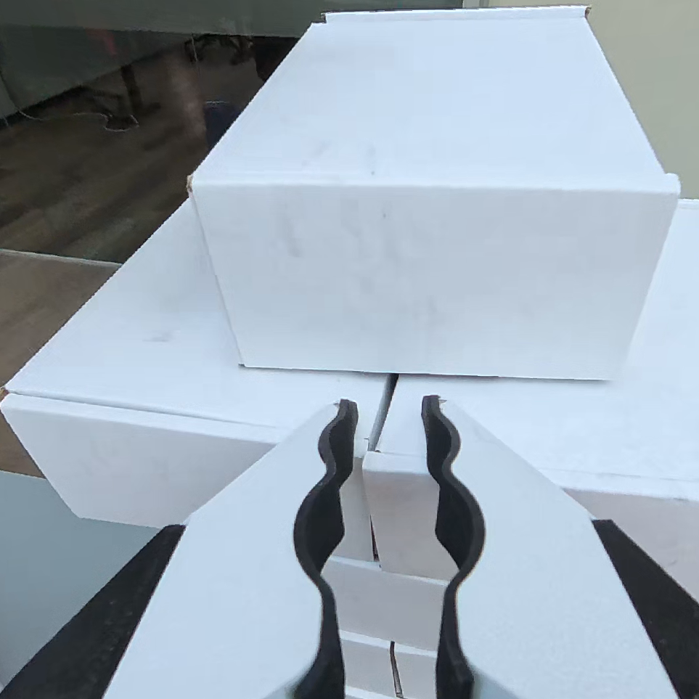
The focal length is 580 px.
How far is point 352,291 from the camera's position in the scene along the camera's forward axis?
14.6 cm

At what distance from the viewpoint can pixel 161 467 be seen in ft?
0.546

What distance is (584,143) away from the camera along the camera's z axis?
0.139m

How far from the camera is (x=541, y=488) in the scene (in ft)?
0.319

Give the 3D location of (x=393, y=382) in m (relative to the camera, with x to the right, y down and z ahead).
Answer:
(0.013, 0.011, 0.165)

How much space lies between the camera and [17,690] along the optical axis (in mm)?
66

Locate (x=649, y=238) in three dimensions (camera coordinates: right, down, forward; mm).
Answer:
(64, -22, 125)

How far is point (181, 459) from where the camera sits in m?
0.161

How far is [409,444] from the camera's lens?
0.144 meters

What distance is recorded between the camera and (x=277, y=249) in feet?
0.468

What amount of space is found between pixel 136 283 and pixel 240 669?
0.548 ft

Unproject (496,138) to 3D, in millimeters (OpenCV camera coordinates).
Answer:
(34, -47, 145)

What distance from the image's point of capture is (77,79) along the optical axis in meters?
5.036
